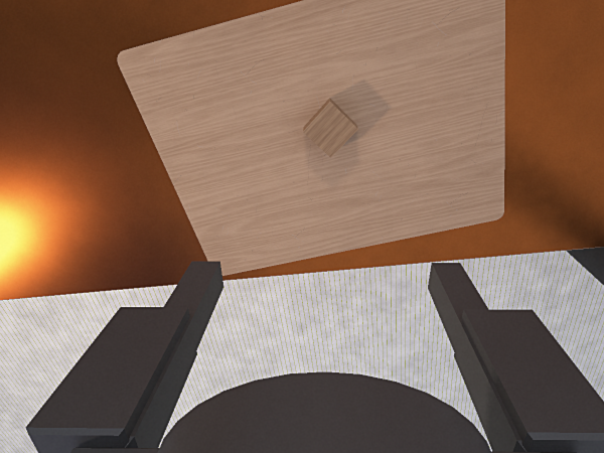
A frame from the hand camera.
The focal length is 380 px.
The block located at [330, 128]: lateral and vertical shift needed to align the TCP, in millimetres? No need to be exact. Leave out the unit. Use signs: + is right and down.
Answer: 4, -19
Seen from my wrist camera, is the point at [364, 56] above or below my line, and how far, in millimetres? No need to be exact. Leave out the unit. Count down as positive.
Answer: -74
I need the approach-axis distance from the fingertips to the block located at [330, 128]. I need it in millimetres. No need to be exact. Leave out the unit.
Answer: 204
If the gripper moves 330 millimetres in the direction it points, is it still short of the point at [38, 261], or not? Answer yes or no.
Answer: no
Fingertips: closer than 340 millimetres to the point at [206, 130]? Answer yes or no.
Answer: yes
how far is the point at [364, 56] in front of gripper along the direction its pointing
I need it in millimetres. No need to be exact. Leave out the unit.
Answer: 220
Where does the point at [38, 261] sit, left or right, with respect to the gripper?
Answer: left
right of the claw: the point at [364, 56]? Answer yes or no.
Answer: yes
